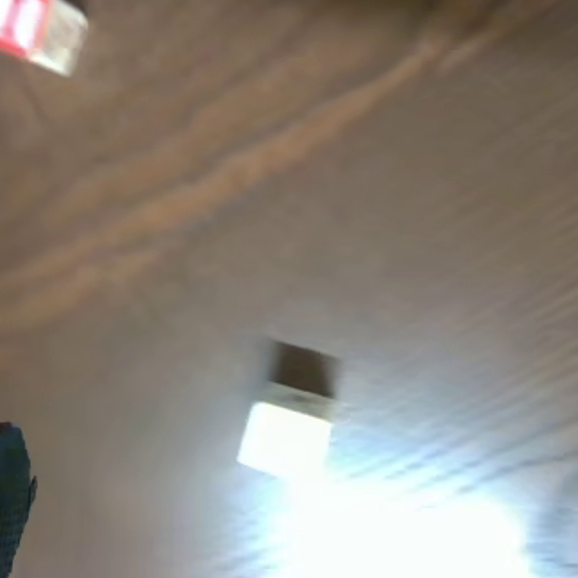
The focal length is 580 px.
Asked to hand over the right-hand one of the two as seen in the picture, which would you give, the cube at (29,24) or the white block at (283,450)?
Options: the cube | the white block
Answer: the white block
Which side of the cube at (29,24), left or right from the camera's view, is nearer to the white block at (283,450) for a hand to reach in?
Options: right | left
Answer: right
